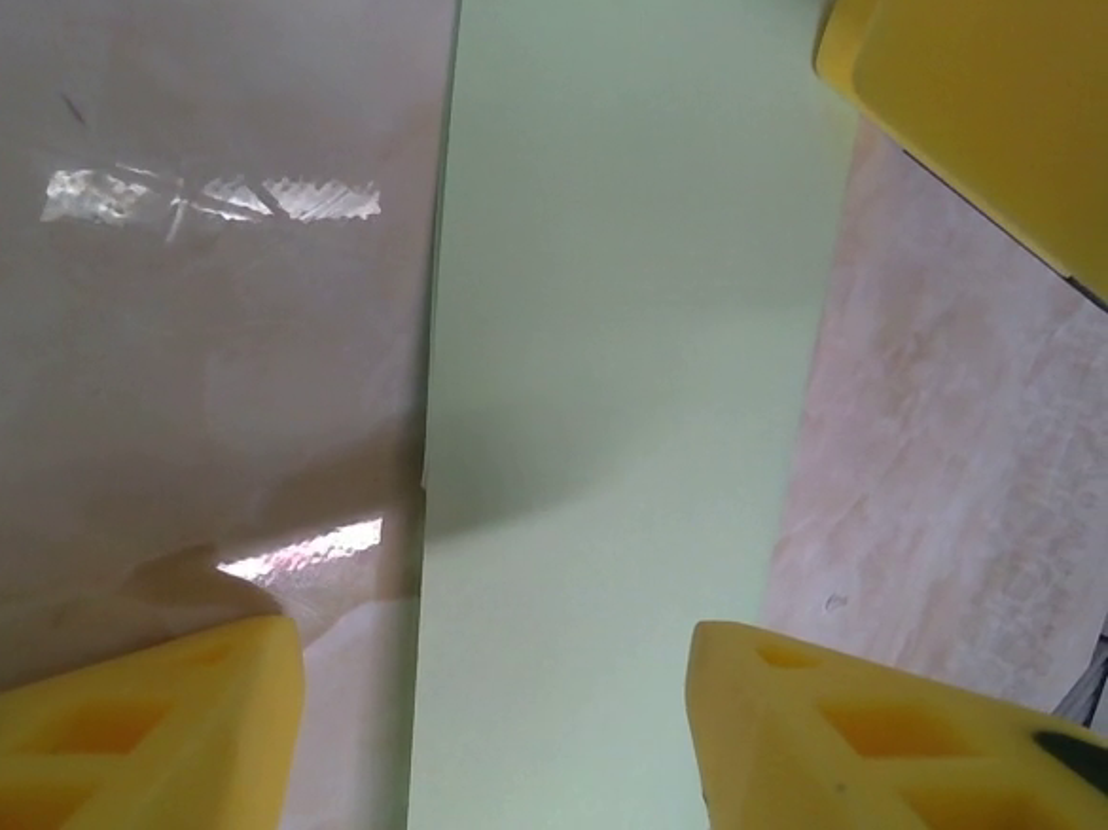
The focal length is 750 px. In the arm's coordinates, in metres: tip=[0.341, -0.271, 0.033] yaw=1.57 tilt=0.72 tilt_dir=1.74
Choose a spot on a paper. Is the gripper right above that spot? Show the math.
Paper: pixel (635, 336)
Where the gripper would land: (421, 594)
Offset right in the picture ≈ 0.042 m
Offset up in the picture ≈ 0.031 m
Picture right, in the arm's axes = (cos(yaw), sin(yaw)) = (cos(1.57), sin(1.57)) = (0.001, 1.000)
Picture up, in the arm's axes = (-sin(yaw), cos(yaw)) = (-1.000, 0.001)
Move = offset right × picture right + offset up × picture up = 0.042 × (0.001, 1.000) + 0.031 × (-1.000, 0.001) = (-0.031, 0.042) m
Goal = tip + move = (0.341, -0.271) + (-0.031, 0.042) = (0.310, -0.229) m
Distance to move = √((-0.031)² + 0.042²) = 0.052 m
Lined up (within 0.02 m)? 0.052 ≥ 0.02, so no
